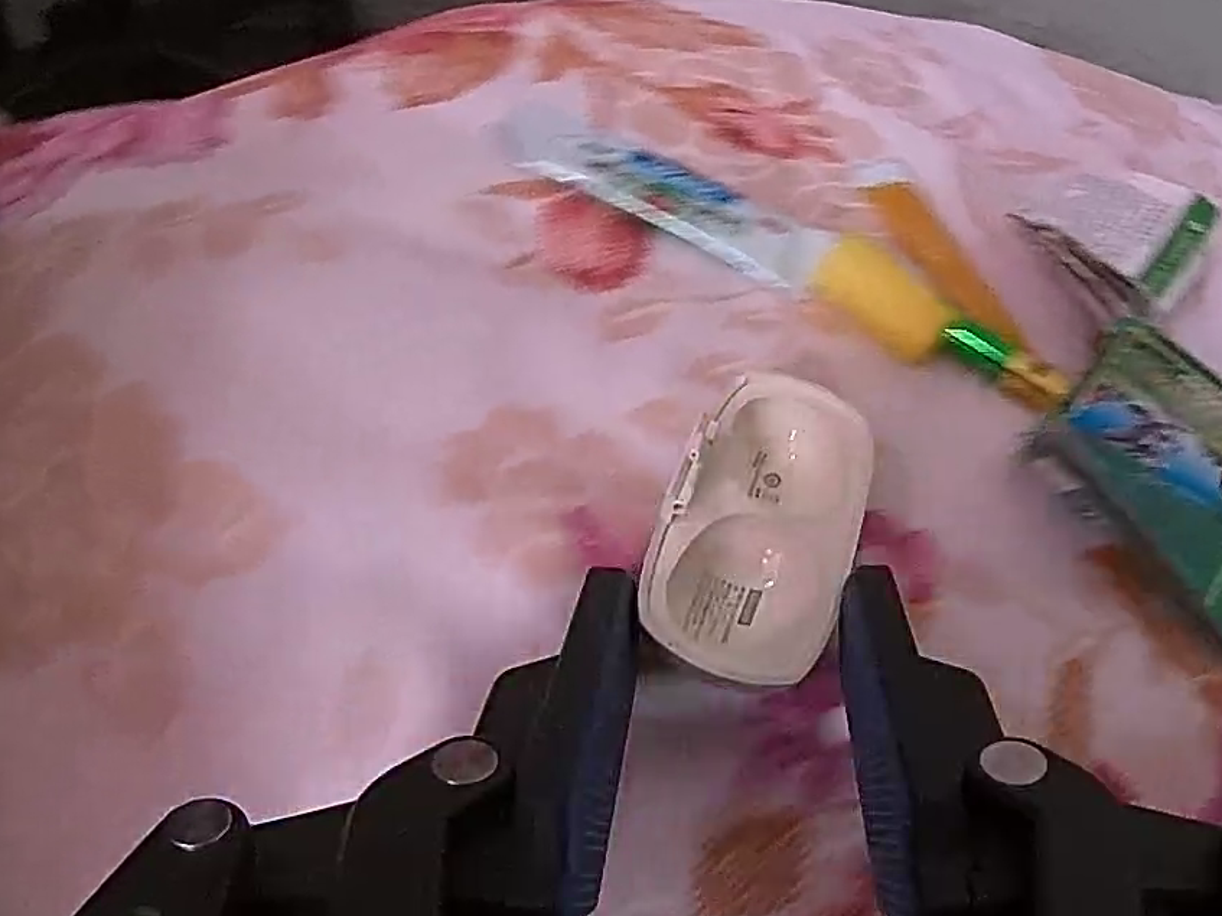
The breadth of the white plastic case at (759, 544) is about 29 millimeters.
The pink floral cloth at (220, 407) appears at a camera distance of 121 millimeters.
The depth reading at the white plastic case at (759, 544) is 125 millimeters.
